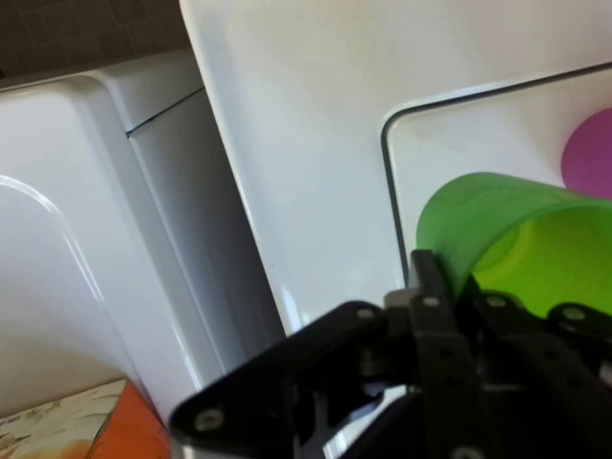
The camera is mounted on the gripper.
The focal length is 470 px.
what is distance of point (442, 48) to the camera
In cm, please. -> Depth: 23.6 cm.
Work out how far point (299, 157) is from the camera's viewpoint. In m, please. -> Estimated at 0.261 m.
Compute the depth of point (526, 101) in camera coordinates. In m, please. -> Close to 0.245 m.
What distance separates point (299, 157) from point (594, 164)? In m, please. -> Approximately 0.149 m.
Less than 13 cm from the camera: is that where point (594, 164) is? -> no
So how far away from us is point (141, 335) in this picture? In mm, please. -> It's 312 mm away.
